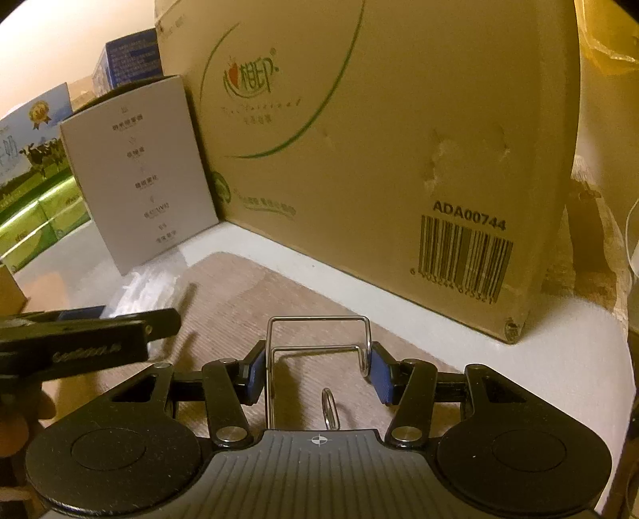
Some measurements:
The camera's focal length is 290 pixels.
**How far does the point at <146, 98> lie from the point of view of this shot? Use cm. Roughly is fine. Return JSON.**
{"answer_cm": 21}

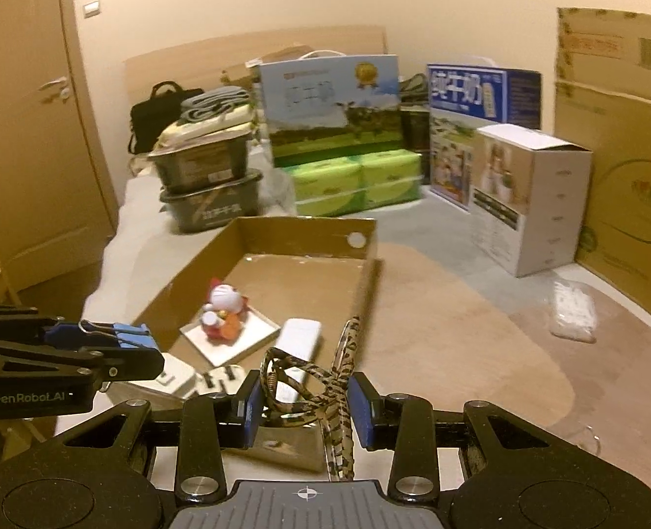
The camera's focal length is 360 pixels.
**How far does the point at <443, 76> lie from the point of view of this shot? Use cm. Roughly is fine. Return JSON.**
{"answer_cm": 60}

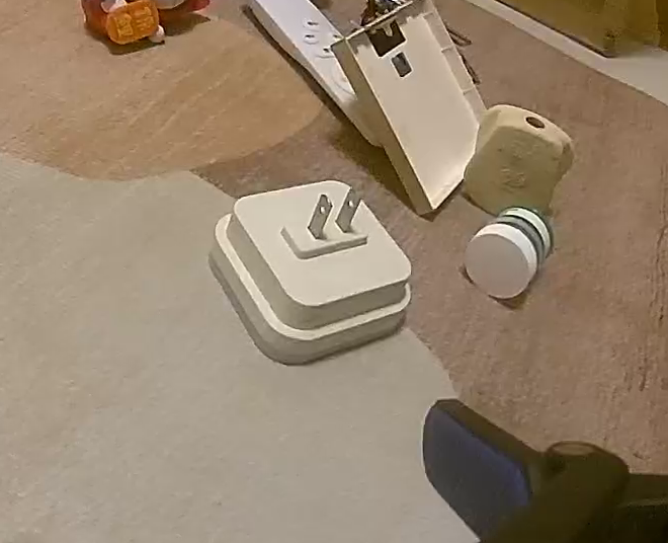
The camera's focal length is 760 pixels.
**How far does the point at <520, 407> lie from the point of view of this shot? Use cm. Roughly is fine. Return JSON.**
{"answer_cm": 28}

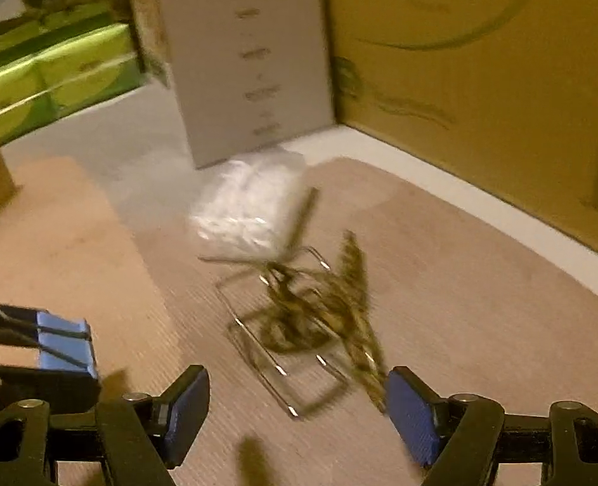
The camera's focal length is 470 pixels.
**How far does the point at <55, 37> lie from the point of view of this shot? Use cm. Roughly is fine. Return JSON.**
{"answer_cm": 56}

